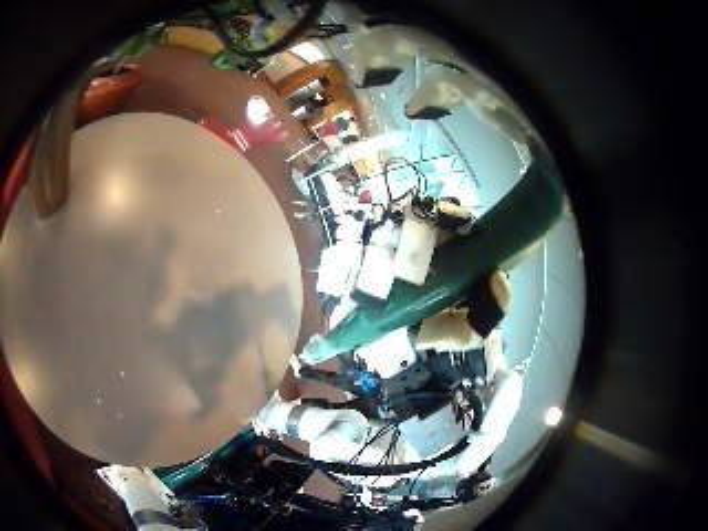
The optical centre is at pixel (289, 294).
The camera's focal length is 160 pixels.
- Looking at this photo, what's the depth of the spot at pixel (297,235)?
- Maybe 80.5 inches.
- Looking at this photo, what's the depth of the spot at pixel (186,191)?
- Maybe 12.6 inches.
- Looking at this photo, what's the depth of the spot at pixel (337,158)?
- Maybe 104.8 inches.
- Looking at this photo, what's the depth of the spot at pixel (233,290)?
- Maybe 15.4 inches.
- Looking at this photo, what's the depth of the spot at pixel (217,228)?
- Maybe 15.1 inches.
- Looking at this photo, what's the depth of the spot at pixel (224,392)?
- Maybe 12.4 inches.
